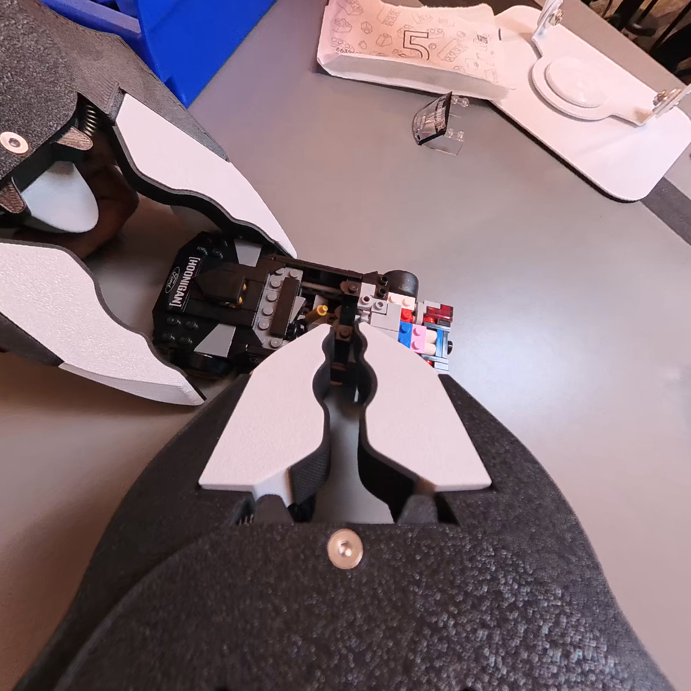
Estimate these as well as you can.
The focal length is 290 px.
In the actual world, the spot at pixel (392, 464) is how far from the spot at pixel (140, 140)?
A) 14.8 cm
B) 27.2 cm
A
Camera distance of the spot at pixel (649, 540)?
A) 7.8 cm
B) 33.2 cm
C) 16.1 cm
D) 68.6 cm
C
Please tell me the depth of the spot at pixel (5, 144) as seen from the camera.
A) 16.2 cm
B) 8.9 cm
B
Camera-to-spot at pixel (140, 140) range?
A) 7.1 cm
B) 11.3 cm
B
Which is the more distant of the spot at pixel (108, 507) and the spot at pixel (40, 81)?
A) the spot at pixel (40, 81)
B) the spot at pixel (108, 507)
B
